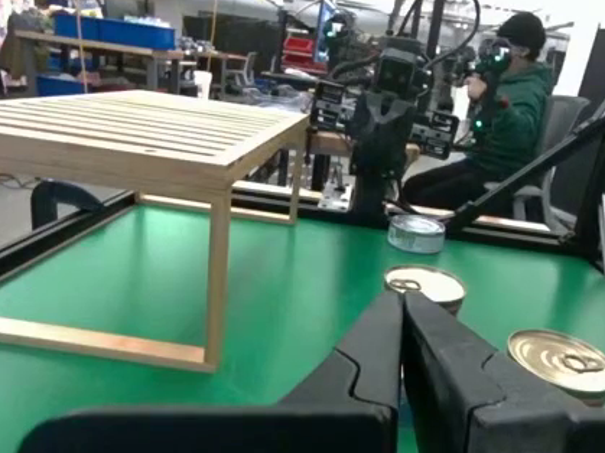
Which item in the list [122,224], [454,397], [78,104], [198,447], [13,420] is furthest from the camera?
[122,224]

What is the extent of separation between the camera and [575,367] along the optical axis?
327mm

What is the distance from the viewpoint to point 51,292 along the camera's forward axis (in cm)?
46.1

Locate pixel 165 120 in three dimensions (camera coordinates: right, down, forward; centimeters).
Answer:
(-13.3, -10.4, 48.1)

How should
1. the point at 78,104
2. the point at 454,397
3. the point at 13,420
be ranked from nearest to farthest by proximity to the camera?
the point at 454,397
the point at 13,420
the point at 78,104

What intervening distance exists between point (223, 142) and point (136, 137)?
6.6cm

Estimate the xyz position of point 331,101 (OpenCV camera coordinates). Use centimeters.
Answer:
(3.8, -15.7, 59.1)

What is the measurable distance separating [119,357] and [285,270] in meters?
0.214

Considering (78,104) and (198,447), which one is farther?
(78,104)

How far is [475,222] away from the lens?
0.735m

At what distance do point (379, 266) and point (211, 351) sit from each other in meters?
0.280

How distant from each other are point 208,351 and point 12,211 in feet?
9.434

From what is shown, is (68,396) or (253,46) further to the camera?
(253,46)

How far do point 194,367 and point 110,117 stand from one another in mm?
250

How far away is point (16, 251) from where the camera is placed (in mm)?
507

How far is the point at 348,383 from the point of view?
0.062 m

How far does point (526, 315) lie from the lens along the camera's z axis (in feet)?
1.612

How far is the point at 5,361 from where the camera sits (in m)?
0.367

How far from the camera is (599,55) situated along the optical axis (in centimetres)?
237.7

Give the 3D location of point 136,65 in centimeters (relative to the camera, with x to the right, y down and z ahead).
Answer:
(-113.5, -111.7, 341.5)

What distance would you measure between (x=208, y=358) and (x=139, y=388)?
51mm

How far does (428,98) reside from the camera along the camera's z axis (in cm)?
58.7
